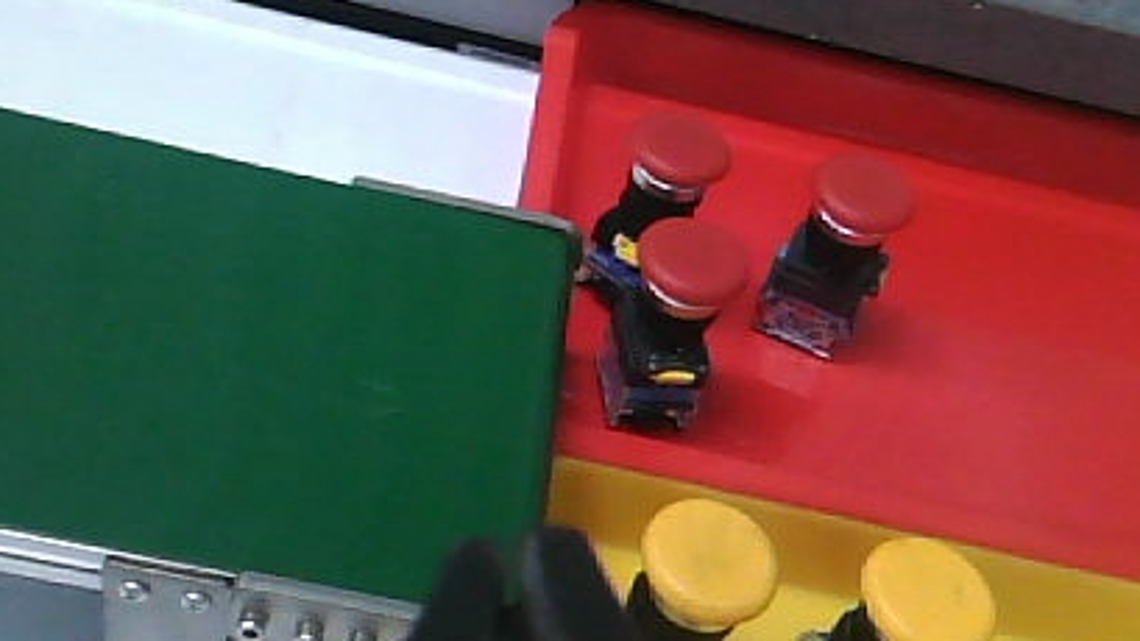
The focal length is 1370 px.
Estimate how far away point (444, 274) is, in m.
0.434
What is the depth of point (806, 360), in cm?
53.5
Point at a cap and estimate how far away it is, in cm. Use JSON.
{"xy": [703, 550], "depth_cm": 37.4}
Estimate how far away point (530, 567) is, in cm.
10.8
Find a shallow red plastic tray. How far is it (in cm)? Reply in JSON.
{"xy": [1088, 383], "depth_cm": 55.4}
